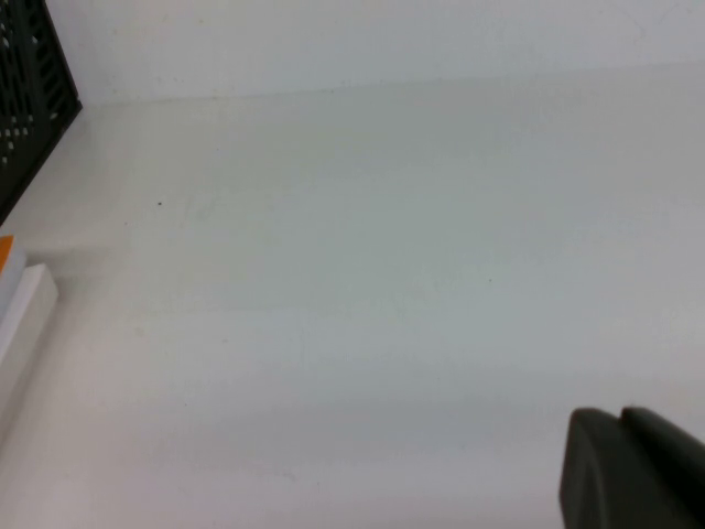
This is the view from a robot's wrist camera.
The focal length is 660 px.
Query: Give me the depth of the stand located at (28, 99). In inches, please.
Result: approx. 20.0 inches
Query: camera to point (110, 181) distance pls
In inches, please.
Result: approx. 19.3 inches
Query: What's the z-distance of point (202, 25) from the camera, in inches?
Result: approx. 21.9 inches
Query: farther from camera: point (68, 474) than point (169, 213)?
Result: no
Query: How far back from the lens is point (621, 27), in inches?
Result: approx. 22.1 inches
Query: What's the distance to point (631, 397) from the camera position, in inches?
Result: approx. 11.8 inches
